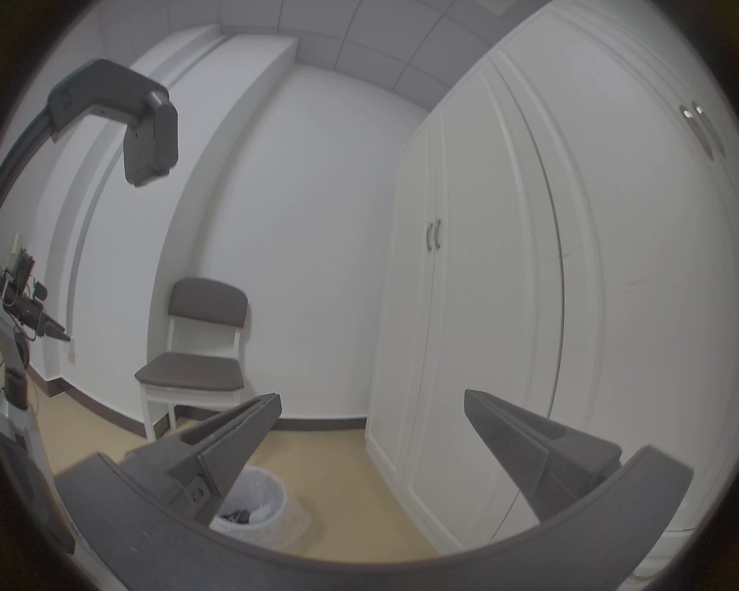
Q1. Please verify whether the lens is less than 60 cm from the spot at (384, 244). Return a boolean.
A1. False

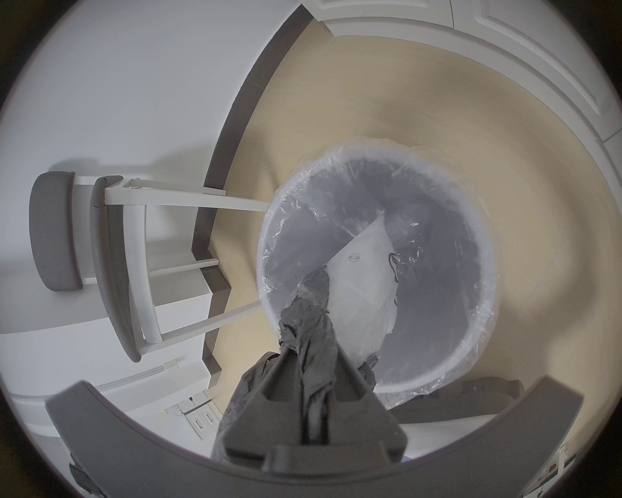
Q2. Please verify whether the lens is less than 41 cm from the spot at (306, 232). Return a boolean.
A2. True

